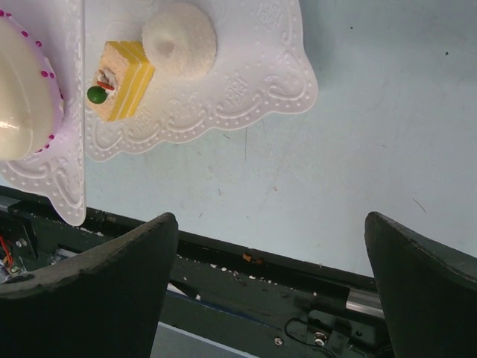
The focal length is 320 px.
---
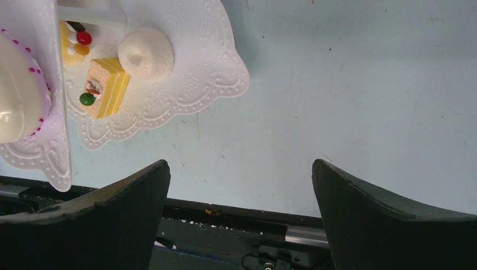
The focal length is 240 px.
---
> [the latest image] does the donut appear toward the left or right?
left
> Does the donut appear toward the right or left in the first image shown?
left
